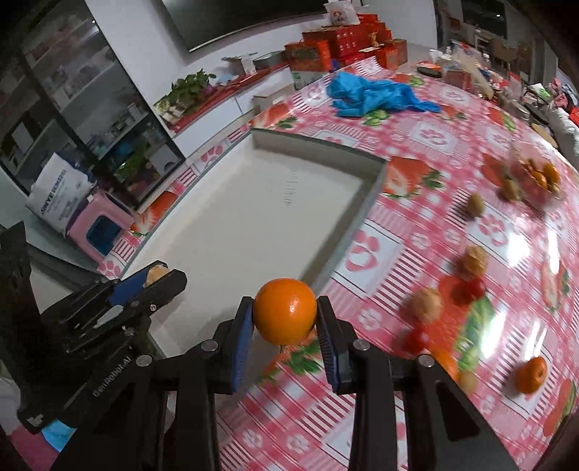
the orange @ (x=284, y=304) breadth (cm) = 3.2
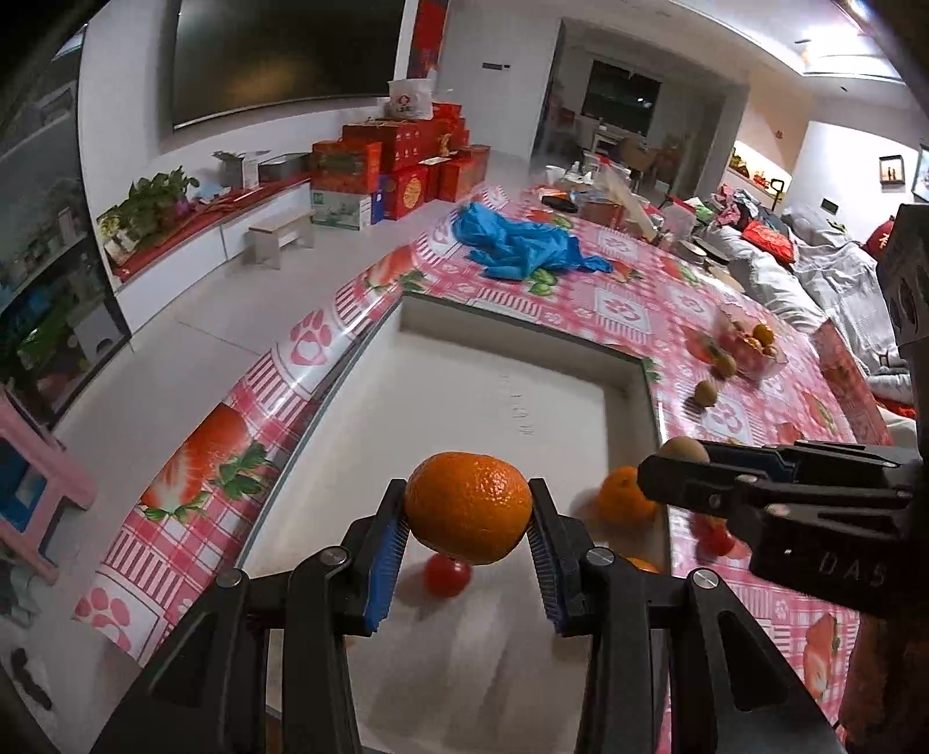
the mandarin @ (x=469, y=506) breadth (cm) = 3.6
